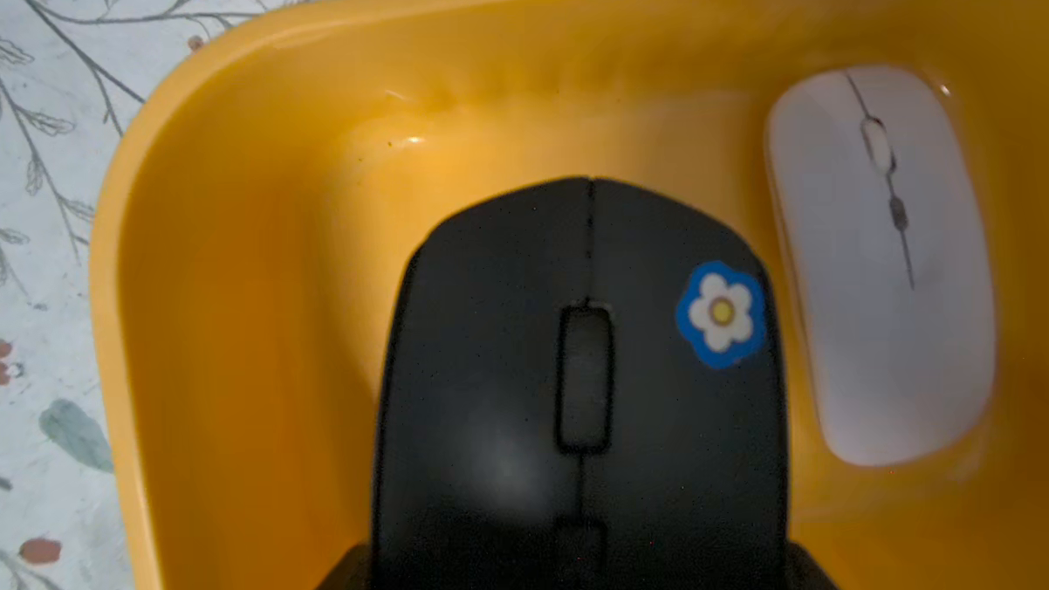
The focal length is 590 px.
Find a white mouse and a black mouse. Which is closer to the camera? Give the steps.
White mouse: at (884, 237), depth ≈ 16.5 cm
Black mouse: at (582, 449), depth ≈ 7.1 cm
Compare the depths: 7.1 < 16.5
Closer: black mouse
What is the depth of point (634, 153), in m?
0.18
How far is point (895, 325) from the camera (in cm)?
16.9
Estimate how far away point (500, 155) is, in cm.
17.6
